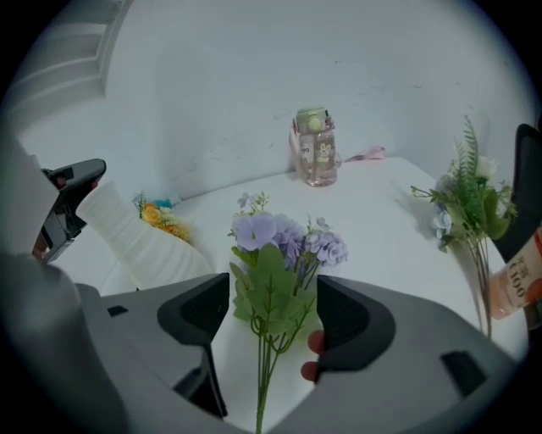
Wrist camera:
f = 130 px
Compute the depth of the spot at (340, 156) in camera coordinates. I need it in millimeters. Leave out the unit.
368
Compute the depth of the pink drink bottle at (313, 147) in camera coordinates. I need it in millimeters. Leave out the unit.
242
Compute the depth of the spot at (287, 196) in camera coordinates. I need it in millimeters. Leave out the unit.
320
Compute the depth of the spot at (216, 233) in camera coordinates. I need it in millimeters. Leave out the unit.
302
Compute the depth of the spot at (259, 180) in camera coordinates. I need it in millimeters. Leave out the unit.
441
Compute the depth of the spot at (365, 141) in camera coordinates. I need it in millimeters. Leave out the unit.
320
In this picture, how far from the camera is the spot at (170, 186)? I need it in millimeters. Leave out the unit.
559
